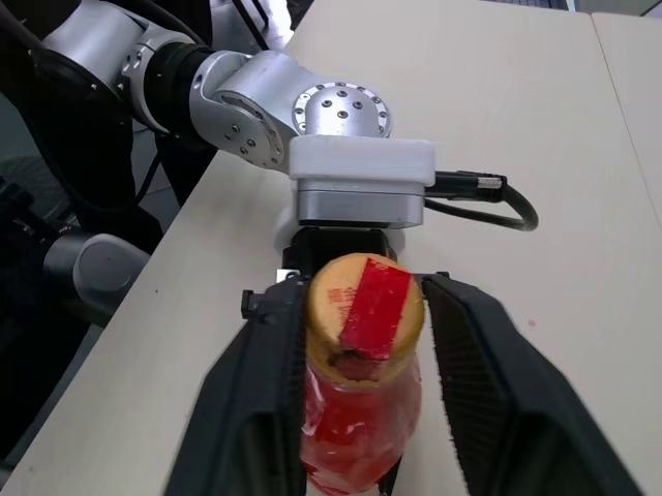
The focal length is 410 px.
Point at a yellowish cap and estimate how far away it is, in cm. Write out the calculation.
Pixel: (364, 313)
Endpoints: (365, 253), (365, 385)
Size in pixels = 385 - 253 = 132 px
Physical size ≈ 3.2 cm
Depth = focal length × physical size / size in pixels = 410 × 3.2 / 132 = 9.9 cm
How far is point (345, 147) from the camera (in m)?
0.144
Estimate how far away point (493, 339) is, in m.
0.069
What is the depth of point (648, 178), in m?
0.378
